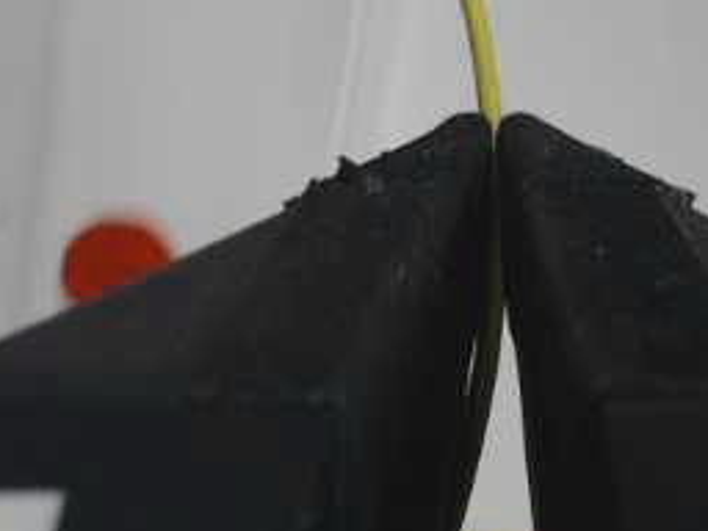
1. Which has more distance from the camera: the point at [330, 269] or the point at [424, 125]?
point at [424, 125]
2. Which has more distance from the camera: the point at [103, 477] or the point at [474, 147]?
point at [474, 147]
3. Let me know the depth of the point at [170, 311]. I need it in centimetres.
9.2
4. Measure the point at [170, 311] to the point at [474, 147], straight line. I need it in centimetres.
6.2
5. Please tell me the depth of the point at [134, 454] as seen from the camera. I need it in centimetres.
7.4
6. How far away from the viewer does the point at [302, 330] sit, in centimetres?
8.8
